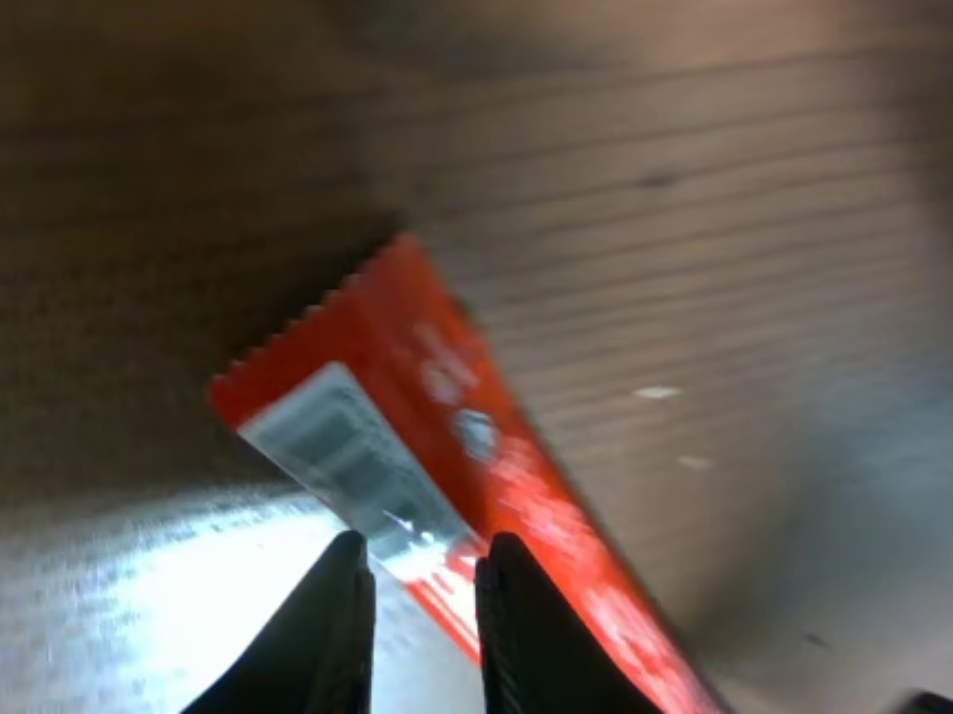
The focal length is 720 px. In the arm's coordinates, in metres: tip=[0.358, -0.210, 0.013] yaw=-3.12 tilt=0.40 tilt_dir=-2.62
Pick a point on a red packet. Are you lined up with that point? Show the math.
Red packet: pixel (365, 401)
Spot straight below the gripper: (391, 536)
Error right in the image ≈ -0.003 m
Error up in the image ≈ 0.021 m
Image right, in the arm's axes = (cos(yaw), sin(yaw)) = (cos(-3.12), sin(-3.12)) = (-1.000, -0.022)
Image up, in the arm's axes = (-sin(yaw), cos(yaw)) = (0.022, -1.000)
Move = error right * image right + error up * image up = -0.003 * (-1.000, -0.022) + 0.021 * (0.022, -1.000) = (0.003, -0.021) m
Target = tip + move = (0.358, -0.210) + (0.003, -0.021) = (0.361, -0.231) m
Distance to move = sqrt(0.003^2 + (-0.021)^2) = 0.021 m
Lined up (within 0.02 m)? 0.021 >= 0.02, so no
